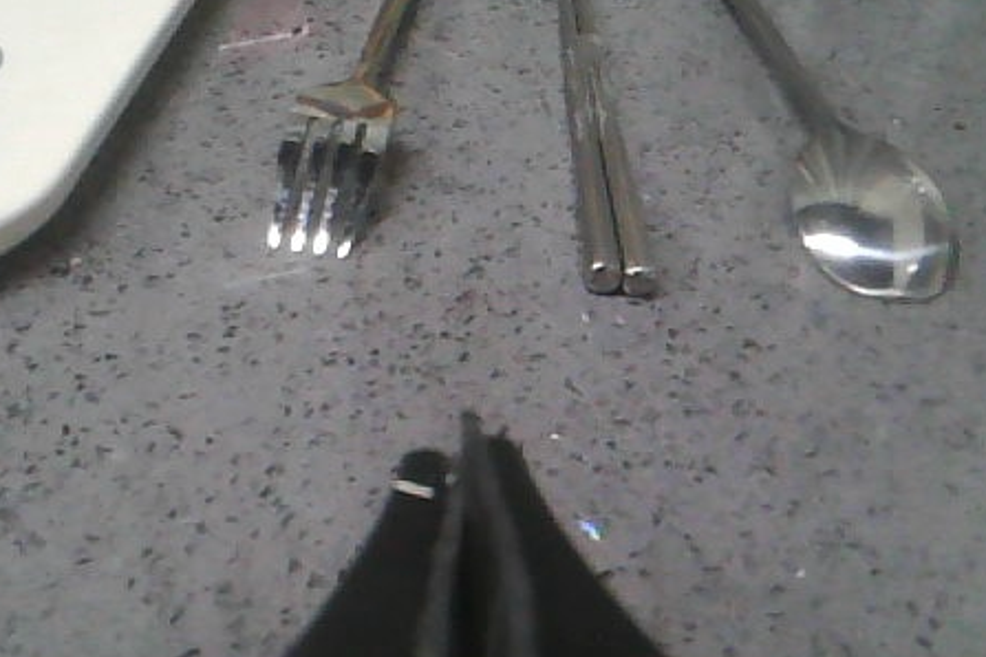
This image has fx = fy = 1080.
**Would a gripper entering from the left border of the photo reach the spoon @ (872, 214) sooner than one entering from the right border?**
no

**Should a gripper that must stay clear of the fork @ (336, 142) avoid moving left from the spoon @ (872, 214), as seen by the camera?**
yes

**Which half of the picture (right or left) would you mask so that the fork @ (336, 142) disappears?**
left

